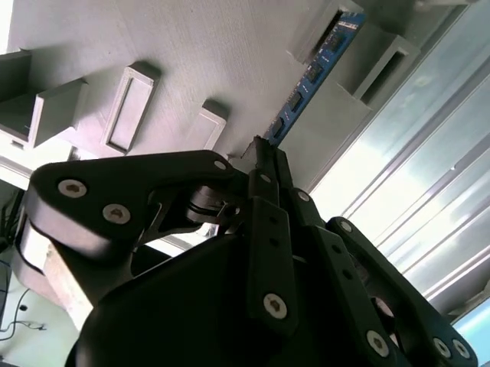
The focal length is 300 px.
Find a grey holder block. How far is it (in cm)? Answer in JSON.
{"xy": [140, 78], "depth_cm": 17.2}
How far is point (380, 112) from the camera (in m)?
0.192
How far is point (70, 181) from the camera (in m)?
0.077
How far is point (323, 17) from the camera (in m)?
0.142
